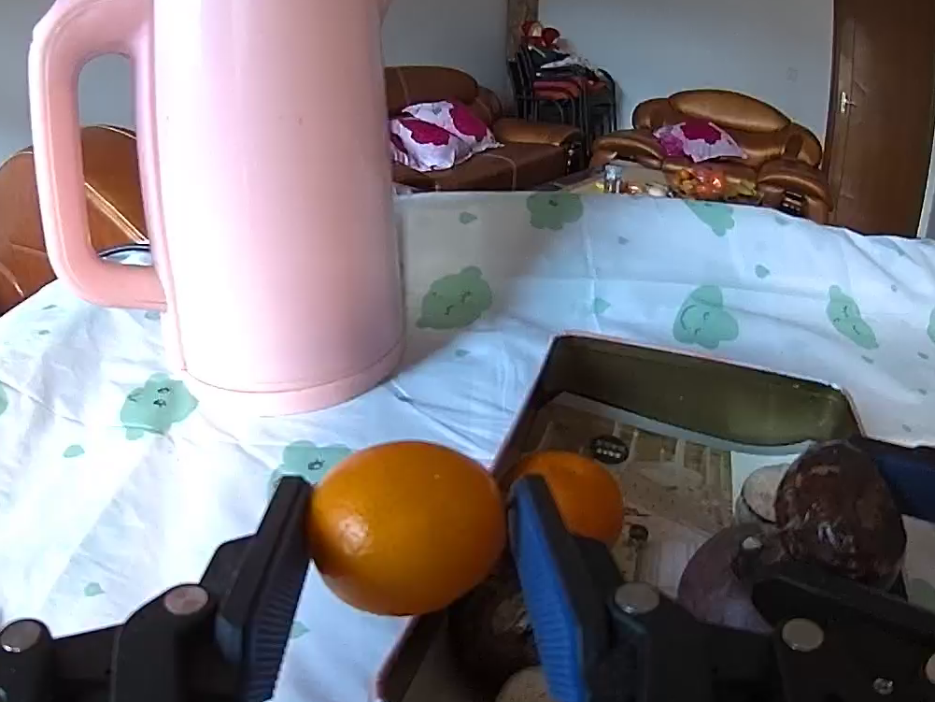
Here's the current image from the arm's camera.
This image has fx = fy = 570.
Of the orange at 409,518 and the pink kettle, the narrower object in reality is the orange.
Considering only the image's vertical axis, the way the pink kettle lies from the orange at 409,518 is up.
Carrying the pink kettle to the orange at 409,518 means a horizontal move to the right in the frame.
toward the pink kettle, the camera-relative depth direction for the orange at 409,518: farther
